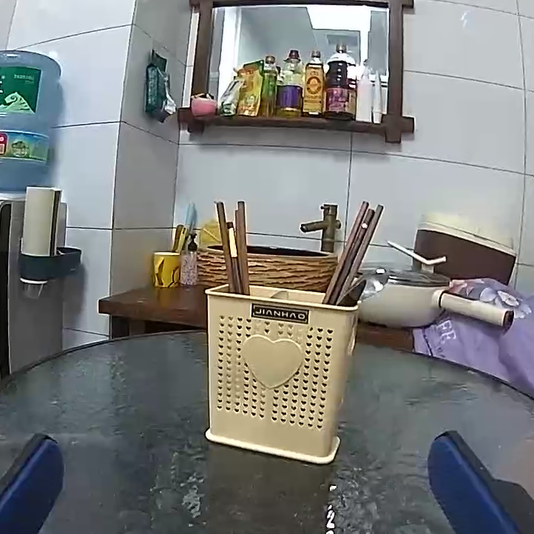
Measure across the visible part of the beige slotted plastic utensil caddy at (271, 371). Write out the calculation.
Actual span ≈ 13.4 cm
Edge pixels: (209, 364), (346, 381)
Span in pixels = sqrt((346 - 209)^2 + (381 - 364)^2) = 138 px
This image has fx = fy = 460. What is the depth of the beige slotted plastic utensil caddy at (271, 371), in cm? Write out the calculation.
Distance = focal length * actual span / span in pixels = 460 * 13.4 / 138 = 44.7 cm
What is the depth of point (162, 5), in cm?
122.4
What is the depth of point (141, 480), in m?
0.38
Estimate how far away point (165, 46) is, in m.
1.30
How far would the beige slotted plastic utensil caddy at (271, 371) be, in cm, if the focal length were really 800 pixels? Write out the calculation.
Distance = focal length * actual span / span in pixels = 800 * 13.4 / 138 = 77.7 cm
